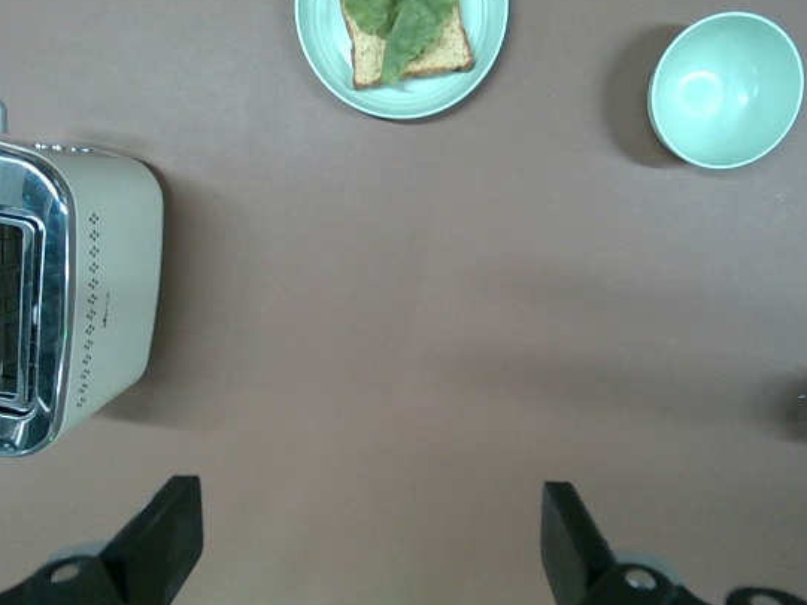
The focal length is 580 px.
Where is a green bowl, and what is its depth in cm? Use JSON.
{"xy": [727, 82], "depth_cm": 54.9}
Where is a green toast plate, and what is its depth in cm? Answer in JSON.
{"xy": [485, 3], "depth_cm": 54.2}
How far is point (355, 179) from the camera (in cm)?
59.1
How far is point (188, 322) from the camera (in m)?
0.624
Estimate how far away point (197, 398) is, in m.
0.642
